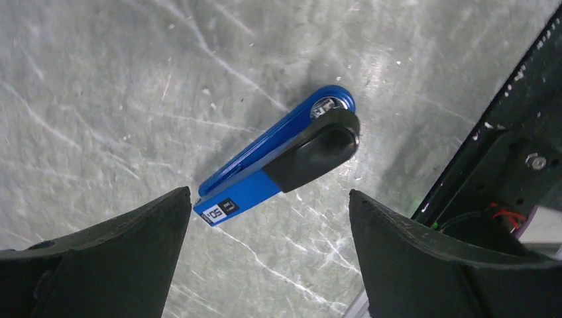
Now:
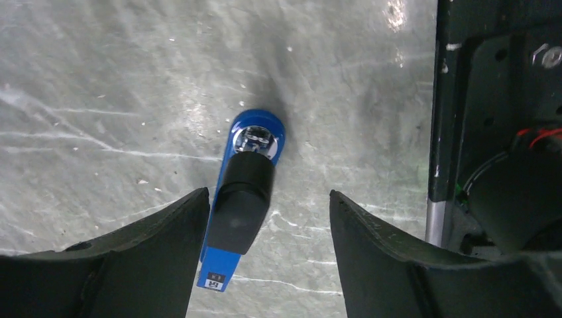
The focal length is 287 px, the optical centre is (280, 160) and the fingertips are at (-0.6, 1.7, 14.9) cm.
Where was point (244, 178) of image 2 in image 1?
[353, 127]
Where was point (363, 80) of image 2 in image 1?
[425, 114]
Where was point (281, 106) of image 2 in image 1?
[363, 99]
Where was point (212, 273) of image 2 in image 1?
[229, 201]
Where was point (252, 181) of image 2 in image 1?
[354, 133]
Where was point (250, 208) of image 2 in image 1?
[344, 151]
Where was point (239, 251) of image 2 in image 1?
[286, 187]
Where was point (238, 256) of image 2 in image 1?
[276, 192]
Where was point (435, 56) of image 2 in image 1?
[474, 125]
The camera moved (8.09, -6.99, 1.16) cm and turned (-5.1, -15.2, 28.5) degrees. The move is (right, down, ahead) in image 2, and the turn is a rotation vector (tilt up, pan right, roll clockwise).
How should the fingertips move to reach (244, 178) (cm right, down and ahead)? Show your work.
Same point in image 1: (353, 127)
Lens distortion: small
Corrected for the turn = (353, 127) rotated by (5.1, 15.2, -28.5) degrees = (405, 42)
Shift in x = 405 - 244 = 161 px
Pixels from centre = 405 - 280 = 125 px
Depth = (focal length × move right - pixels from centre × move ahead) / shift = (287 × 8.09 - 125 × 1.16) / 161 = (2321.83 - 145) / 161 = 2176.83 / 161 = 13.5 cm
Right of the camera = (x - centre x) × depth / focal length = (244 - 280) × 13.5 / 287 = -1.7 cm
Down from the camera = (y - centre y) × depth / focal length = (178 - 160) × 13.5 / 287 = 0.8 cm
From the fingertips = (right, down, depth) - fingertips = (-1.7, 0.8, 13.5) - (-0.6, 1.7, 14.9) = (-1.1, -0.9, -1.4) cm
Between the fingers? maybe
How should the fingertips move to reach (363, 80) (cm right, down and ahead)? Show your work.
Same point in image 1: (425, 114)
Lens distortion: small
Corrected for the turn = (425, 114) rotated by (5.1, 15.2, -28.5) degrees = (483, -22)
Shift in x = 483 - 363 = 120 px
Pixels from centre = 483 - 280 = 203 px
Depth = (focal length × move right - pixels from centre × move ahead) / shift = (287 × 8.09 - 203 × 1.16) / 120 = (2321.83 - 235.48) / 120 = 2086.35 / 120 = 17.4 cm
Right of the camera = (x - centre x) × depth / focal length = (363 - 280) × 17.4 / 287 = 5.0 cm
Down from the camera = (y - centre y) × depth / focal length = (80 - 160) × 17.4 / 287 = -4.9 cm
From the fingertips = (right, down, depth) - fingertips = (5.0, -4.9, 17.4) - (-0.6, 1.7, 14.9) = (5.6, -6.6, 2.5) cm
Between the fingers? no
